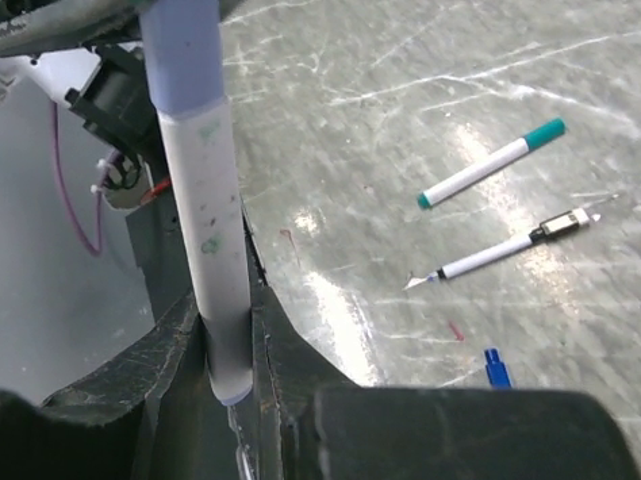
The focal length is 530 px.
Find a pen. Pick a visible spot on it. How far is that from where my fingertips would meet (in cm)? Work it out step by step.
Where the fingertips would meet: pixel (229, 295), depth: about 14.9 cm
Pen: pixel (549, 131), depth: about 41.1 cm
Forward = object depth - fingertip depth = 41.1 - 14.9 = 26.2 cm
Right of the fingertips: about 24.0 cm
Down from the fingertips: about -9.5 cm
Total distance = sqrt(forward^2 + right^2 + down^2) = sqrt(26.2^2 + 24.0^2 + (-9.5)^2) = 36.8 cm
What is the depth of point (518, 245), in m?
0.396
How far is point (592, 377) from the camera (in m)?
0.355
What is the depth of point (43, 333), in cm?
58.9
